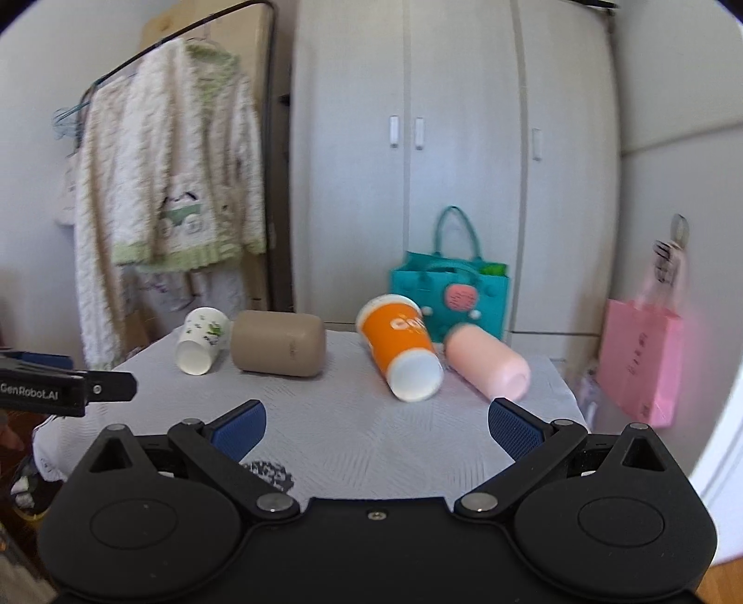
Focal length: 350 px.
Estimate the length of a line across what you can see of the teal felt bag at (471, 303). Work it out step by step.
Physical size ≈ 29.4 cm
Edges: (429, 254), (501, 337)
Size in the image = √((501 - 429)² + (337 - 254)²) = 110 px
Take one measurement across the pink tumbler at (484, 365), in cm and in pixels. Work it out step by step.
Physical size ≈ 5.9 cm
Edges: (469, 382), (504, 344)
Size in the image = √((504 - 469)² + (382 - 344)²) = 52 px
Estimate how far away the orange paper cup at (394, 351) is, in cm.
39.7
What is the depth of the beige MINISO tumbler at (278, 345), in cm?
40.6
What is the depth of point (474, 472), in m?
0.264
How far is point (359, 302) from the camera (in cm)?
107.5
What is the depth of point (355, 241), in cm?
101.4
